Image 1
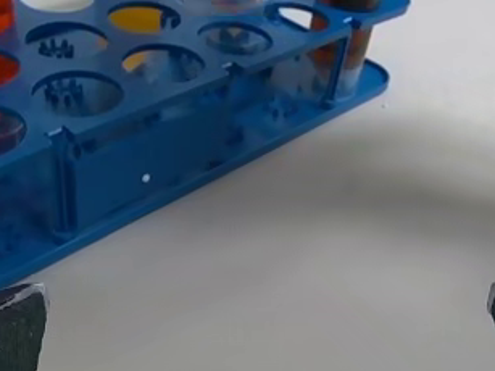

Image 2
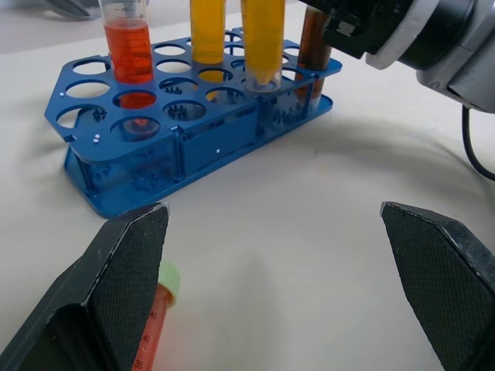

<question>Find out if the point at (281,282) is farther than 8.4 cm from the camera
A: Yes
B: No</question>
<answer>A</answer>
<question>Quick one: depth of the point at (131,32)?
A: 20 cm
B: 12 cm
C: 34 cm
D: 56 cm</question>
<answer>A</answer>
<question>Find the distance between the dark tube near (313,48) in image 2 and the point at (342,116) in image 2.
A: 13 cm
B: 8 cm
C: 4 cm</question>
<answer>B</answer>
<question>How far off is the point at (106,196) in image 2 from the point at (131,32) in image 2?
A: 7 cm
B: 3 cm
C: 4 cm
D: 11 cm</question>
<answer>D</answer>
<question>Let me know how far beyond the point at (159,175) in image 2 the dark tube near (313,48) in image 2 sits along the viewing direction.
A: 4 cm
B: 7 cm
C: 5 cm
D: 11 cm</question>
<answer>C</answer>
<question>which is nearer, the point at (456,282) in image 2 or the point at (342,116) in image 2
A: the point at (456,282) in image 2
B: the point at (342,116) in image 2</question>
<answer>A</answer>
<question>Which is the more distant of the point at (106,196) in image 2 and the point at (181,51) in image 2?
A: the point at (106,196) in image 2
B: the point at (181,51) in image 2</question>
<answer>B</answer>
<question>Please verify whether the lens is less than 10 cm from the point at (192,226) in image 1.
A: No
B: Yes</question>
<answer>A</answer>
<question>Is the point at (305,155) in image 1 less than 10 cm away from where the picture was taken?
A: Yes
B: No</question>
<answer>B</answer>
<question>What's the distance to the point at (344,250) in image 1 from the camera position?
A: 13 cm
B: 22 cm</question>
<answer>B</answer>
